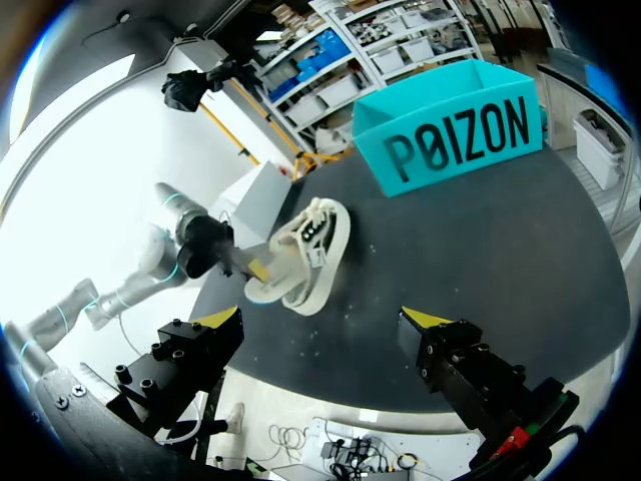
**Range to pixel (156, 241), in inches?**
~12.7 in

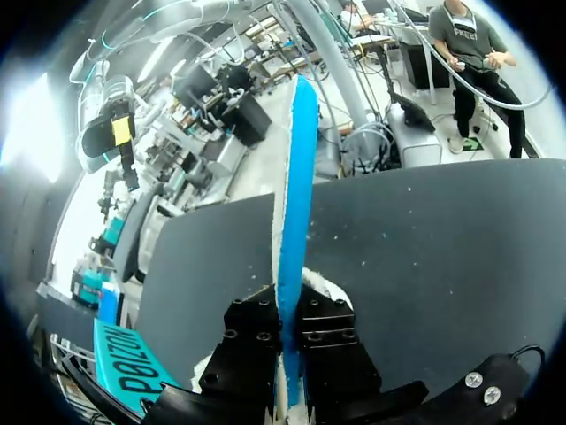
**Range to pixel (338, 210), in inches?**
~8.6 in

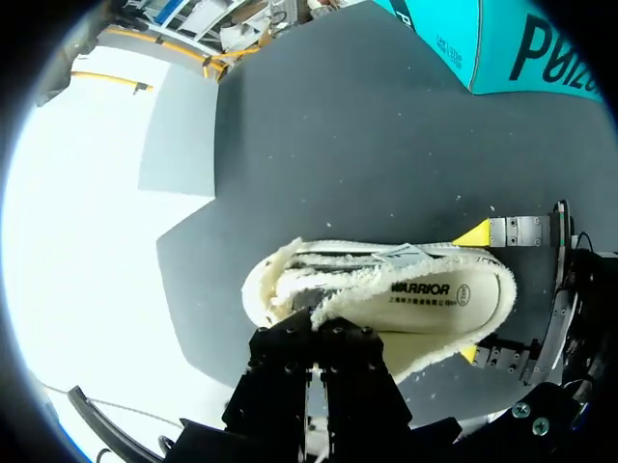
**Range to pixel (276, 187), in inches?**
~9.7 in

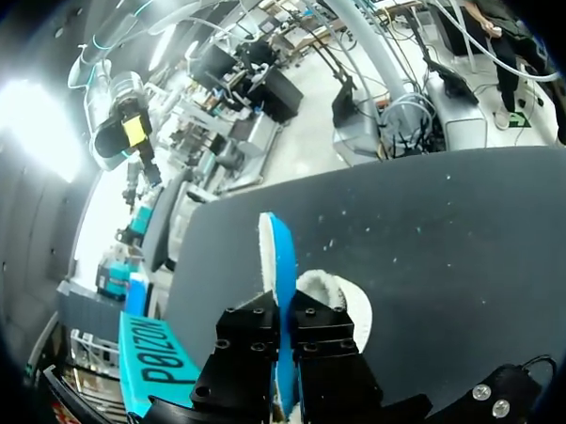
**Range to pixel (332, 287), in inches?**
~5.6 in

